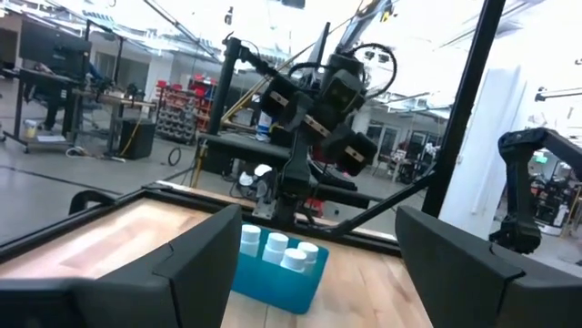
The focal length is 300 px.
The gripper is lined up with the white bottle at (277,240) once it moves 4 centimetres to the left and 24 centimetres down.
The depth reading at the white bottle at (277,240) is 52 centimetres.
